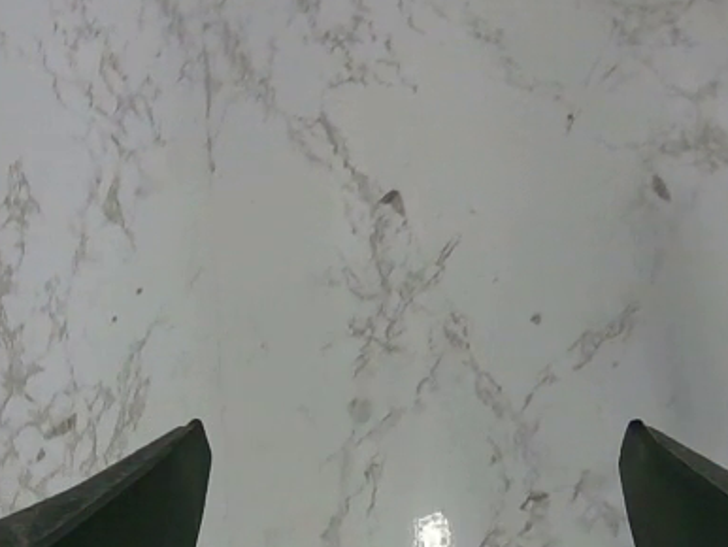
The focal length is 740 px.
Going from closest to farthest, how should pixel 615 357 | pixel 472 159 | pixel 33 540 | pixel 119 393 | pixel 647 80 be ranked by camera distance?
1. pixel 33 540
2. pixel 615 357
3. pixel 647 80
4. pixel 472 159
5. pixel 119 393

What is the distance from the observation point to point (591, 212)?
13.27 inches

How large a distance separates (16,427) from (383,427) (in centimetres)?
24.3

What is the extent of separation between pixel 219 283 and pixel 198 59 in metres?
0.144

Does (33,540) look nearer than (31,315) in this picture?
Yes

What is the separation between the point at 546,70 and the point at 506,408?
0.166m

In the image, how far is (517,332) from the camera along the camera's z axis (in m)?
0.337

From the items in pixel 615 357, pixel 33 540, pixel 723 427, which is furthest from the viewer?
pixel 615 357

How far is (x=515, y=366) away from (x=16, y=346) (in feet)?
1.041

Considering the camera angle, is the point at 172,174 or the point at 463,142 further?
the point at 172,174

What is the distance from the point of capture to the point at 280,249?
40.5cm

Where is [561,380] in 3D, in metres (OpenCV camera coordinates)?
(0.089, 0.048, 0.323)

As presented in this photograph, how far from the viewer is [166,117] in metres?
0.465

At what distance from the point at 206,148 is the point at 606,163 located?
0.230 metres

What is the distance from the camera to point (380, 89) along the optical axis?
40.4cm

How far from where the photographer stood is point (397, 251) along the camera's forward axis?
37.4 centimetres

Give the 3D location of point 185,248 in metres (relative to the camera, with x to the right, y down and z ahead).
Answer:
(-0.101, -0.014, 0.433)

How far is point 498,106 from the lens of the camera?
14.63 inches

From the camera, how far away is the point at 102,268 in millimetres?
456

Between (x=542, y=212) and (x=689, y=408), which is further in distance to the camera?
(x=542, y=212)

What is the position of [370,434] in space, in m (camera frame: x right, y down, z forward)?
(0.003, 0.079, 0.355)

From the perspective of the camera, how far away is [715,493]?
0.099 meters

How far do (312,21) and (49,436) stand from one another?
285mm
